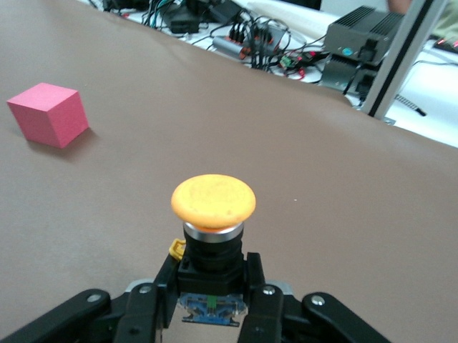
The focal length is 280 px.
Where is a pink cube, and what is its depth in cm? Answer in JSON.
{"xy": [48, 111], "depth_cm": 33.6}
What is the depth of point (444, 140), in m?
0.494
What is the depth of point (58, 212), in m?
0.302
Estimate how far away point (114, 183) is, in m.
0.340
